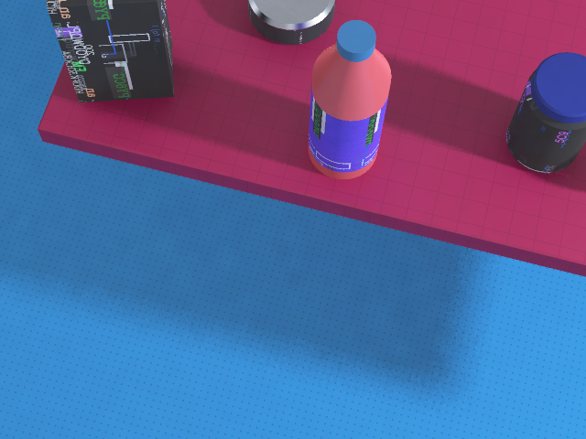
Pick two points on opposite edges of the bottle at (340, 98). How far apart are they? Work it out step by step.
Physical size ≈ 6.2 cm
Edges: (311, 97), (386, 102)
Size in pixels = √((386 - 311)² + (102 - 97)²) = 75 px
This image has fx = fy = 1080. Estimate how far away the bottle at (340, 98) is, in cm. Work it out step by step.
Depth = focal length × physical size / size in pixels = 1080 × 6.2 / 75 = 89.3 cm
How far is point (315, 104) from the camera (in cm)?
90.6
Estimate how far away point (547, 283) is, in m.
1.658
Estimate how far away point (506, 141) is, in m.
1.010
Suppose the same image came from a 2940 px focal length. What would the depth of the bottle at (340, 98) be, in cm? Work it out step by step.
Depth = focal length × physical size / size in pixels = 2940 × 6.2 / 75 = 243.0 cm
